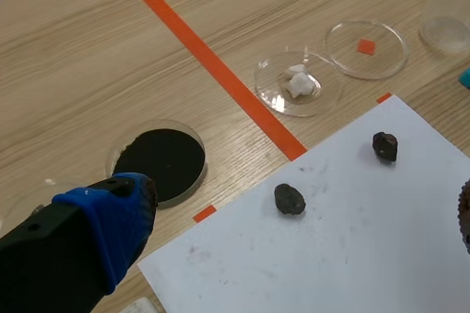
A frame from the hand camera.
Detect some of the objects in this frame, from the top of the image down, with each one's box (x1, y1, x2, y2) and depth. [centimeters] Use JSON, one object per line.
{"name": "clear petri dish", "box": [325, 20, 409, 79], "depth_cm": 42.0}
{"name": "clear petri dish", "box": [255, 49, 343, 117], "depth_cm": 39.5}
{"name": "white crumpled piece", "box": [284, 64, 307, 79], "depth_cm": 38.5}
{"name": "white crumpled piece", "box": [287, 72, 316, 99], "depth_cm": 37.5}
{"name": "petri dish with black powder", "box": [105, 120, 207, 209], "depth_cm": 34.6}
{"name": "dark rock", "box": [372, 132, 398, 162], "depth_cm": 34.0}
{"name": "dark rock", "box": [275, 184, 306, 215], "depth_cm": 31.2}

